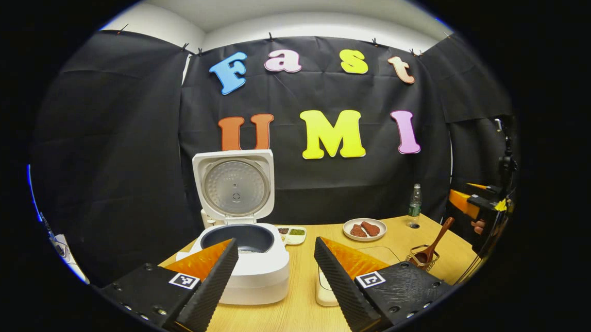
1. quick q: the surface at 277,63 farther from cam than the rice cooker @ 246,259? Answer yes or no.
Yes
2. I'm checking: the surface at 358,202 further than 0.5 m from the camera? Answer yes or no.
Yes
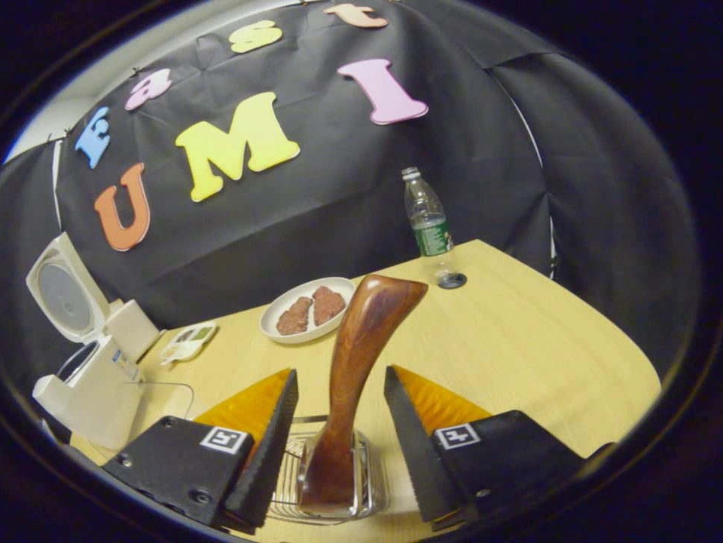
3. quick q: the plate @ 307,308 farther from cam than the surface at 498,418? Answer yes or no.
Yes
4. I'm checking: the wooden spoon @ 355,363 further than 0.05 m from the camera? Answer yes or no.
Yes
